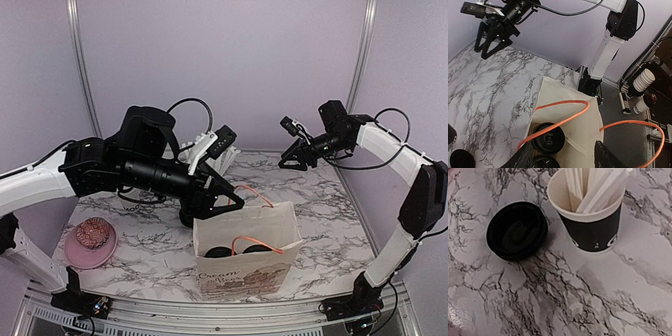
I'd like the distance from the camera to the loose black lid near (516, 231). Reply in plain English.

The z-distance from the camera to the loose black lid near (516, 231) is 42.2 cm.

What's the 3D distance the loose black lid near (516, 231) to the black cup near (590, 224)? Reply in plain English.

Measured point to point, the loose black lid near (516, 231) and the black cup near (590, 224) are 14.8 cm apart.

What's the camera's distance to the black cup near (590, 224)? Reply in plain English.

The camera is separated from the black cup near (590, 224) by 31.3 cm.

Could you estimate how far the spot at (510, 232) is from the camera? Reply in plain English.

The spot at (510, 232) appears at a camera distance of 42.4 cm.

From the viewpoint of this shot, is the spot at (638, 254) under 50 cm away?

Yes.

